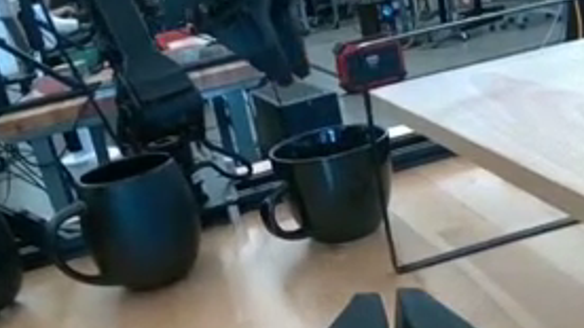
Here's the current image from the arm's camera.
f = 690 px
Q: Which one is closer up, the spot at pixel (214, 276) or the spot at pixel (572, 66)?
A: spot at pixel (572, 66)
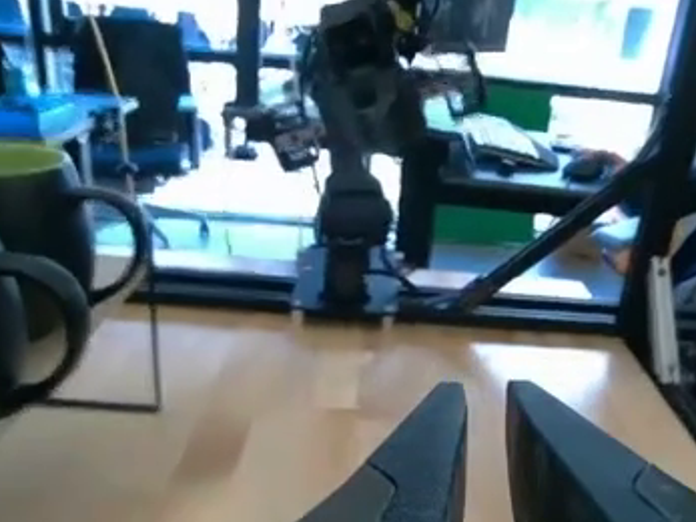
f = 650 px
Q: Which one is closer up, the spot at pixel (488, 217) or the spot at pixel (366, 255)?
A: spot at pixel (366, 255)
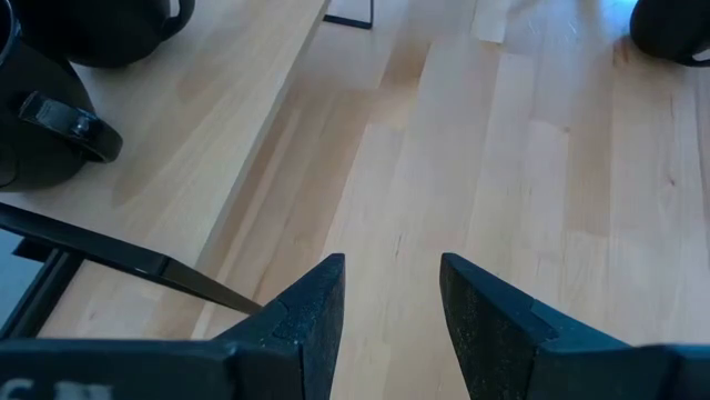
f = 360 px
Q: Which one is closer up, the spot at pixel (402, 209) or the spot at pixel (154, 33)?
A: spot at pixel (154, 33)
